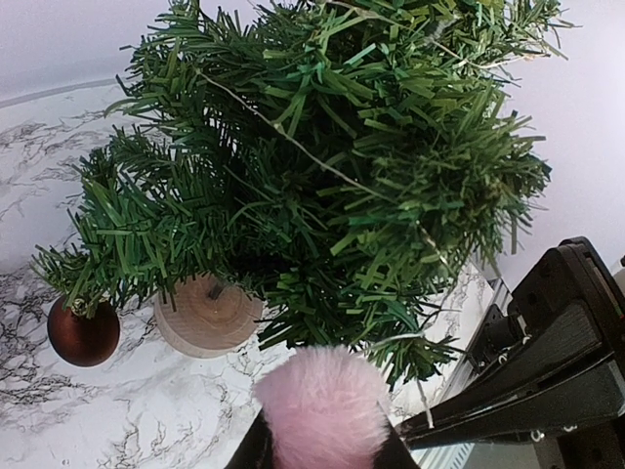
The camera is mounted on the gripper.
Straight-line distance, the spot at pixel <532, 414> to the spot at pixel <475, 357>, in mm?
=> ~539 millimeters
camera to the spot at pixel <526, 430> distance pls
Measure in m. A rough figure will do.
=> ~0.08 meters
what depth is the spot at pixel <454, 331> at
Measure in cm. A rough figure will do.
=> ~55 centimeters
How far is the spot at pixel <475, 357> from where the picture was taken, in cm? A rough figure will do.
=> ~54 centimeters
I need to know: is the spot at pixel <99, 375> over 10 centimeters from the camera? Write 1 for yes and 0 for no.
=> 1
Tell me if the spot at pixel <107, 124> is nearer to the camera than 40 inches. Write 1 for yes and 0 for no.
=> 1
